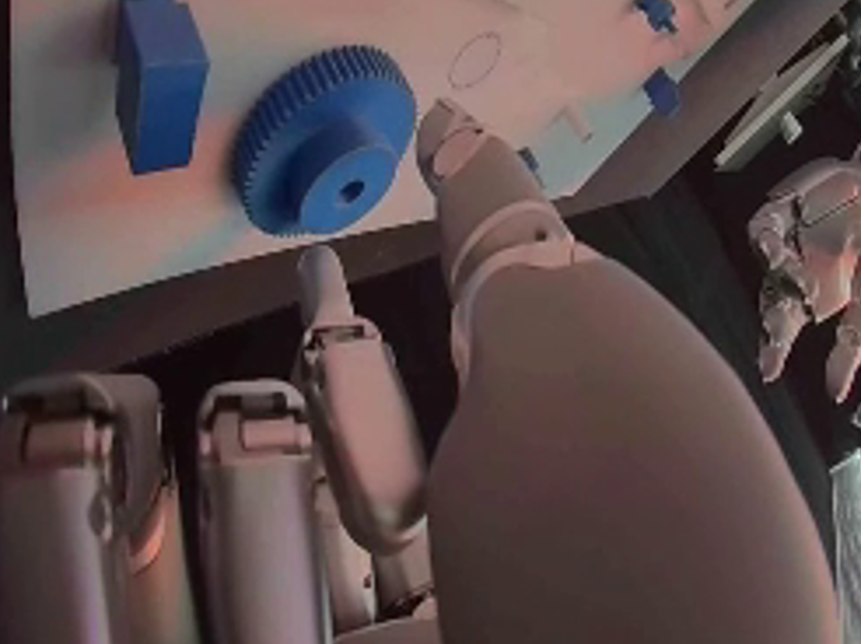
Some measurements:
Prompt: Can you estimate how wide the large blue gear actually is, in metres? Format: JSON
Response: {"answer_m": 0.056}

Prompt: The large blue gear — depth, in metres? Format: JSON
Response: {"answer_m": 0.124}

